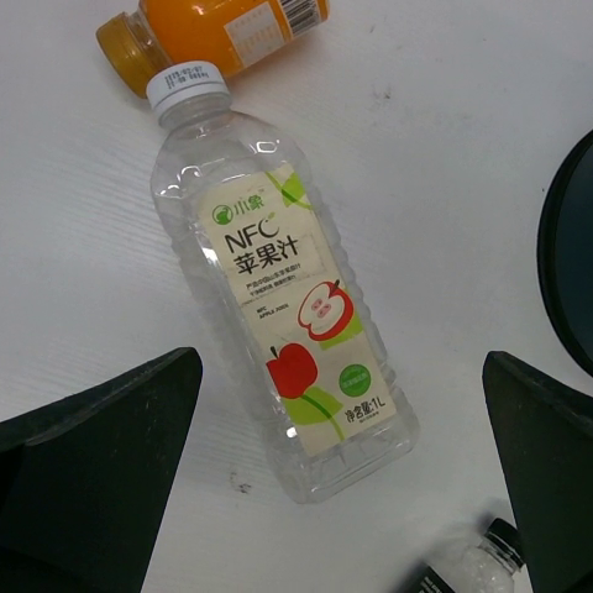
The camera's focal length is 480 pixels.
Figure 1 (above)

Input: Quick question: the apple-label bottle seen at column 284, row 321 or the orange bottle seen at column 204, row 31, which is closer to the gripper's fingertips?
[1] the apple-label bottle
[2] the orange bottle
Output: 1
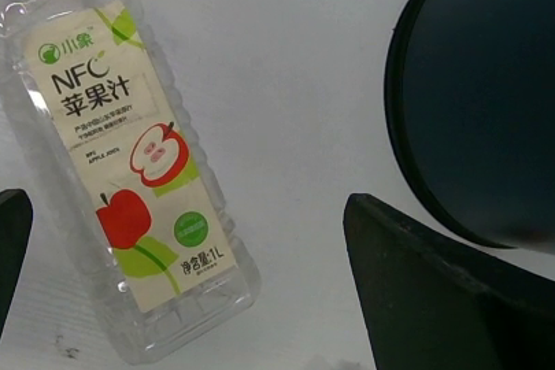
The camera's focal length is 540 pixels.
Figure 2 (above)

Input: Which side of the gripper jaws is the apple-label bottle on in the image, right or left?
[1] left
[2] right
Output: 1
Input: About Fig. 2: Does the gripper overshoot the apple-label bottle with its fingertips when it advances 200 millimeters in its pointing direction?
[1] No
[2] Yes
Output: 2
